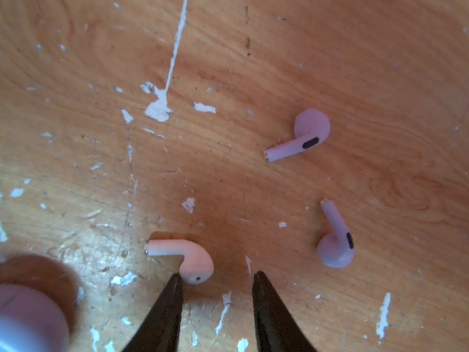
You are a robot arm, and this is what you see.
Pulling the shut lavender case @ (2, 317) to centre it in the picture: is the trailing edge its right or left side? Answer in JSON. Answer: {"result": "left"}
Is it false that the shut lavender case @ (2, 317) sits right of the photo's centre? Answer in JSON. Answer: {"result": "yes"}
